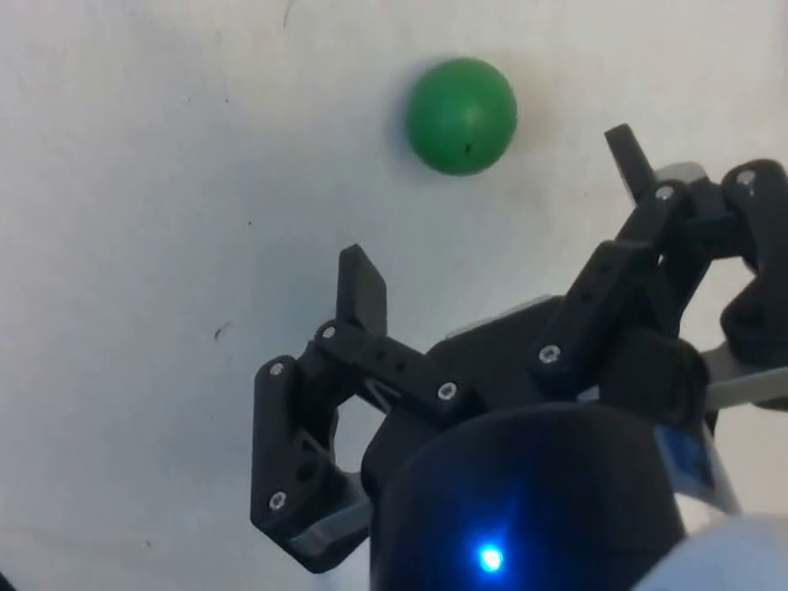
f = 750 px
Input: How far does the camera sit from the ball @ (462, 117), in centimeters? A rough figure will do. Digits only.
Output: 28
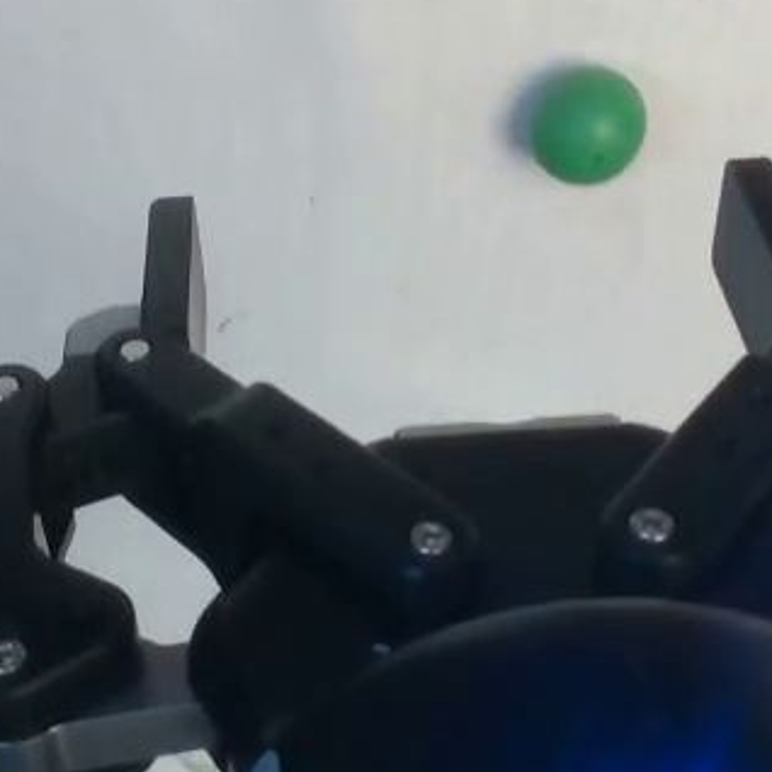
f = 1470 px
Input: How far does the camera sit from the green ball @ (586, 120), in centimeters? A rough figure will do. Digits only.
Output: 54
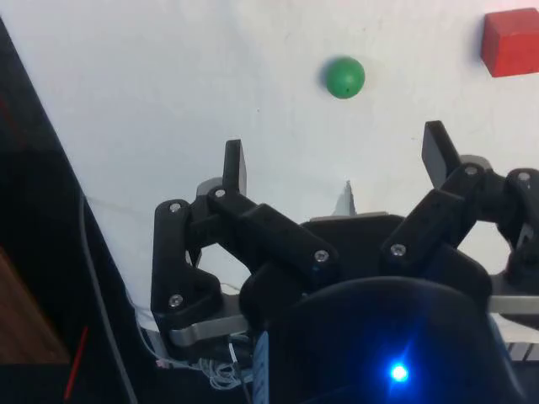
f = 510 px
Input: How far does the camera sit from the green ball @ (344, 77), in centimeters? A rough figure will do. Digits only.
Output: 55
